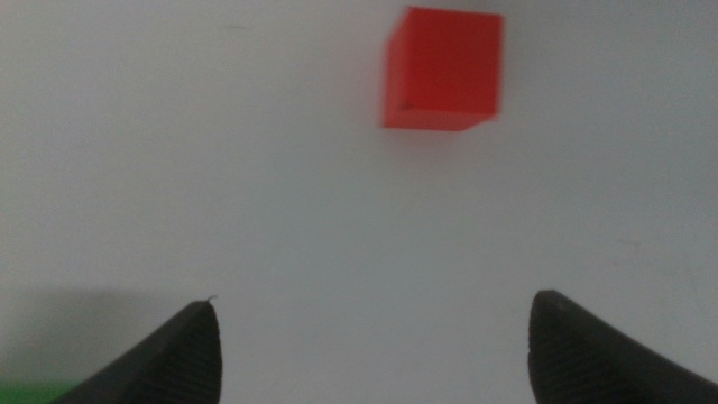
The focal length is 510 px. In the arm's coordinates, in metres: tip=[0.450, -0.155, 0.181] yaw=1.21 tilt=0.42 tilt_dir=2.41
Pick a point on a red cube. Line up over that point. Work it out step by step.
Red cube: at (442, 93)
Spot straight below the gripper: (323, 260)
Error right in the image: about 0.054 m
Error up in the image: about 0.079 m
Image right, in the arm's axes = (cos(yaw), sin(yaw)) = (cos(1.21), sin(1.21)) = (0.353, 0.936)
Image up, in the arm's axes = (-sin(yaw), cos(yaw)) = (-0.936, 0.353)
Move = error right * image right + error up * image up = 0.054 * (0.353, 0.936) + 0.079 * (-0.936, 0.353) = (-0.055, 0.078) m
Target = tip + move = (0.450, -0.155) + (-0.055, 0.078) = (0.395, -0.077) m
Distance to move = sqrt((-0.055)^2 + 0.078^2) = 0.095 m
Lined up before moving (within 0.02 m)? 0.095 >= 0.02, so no
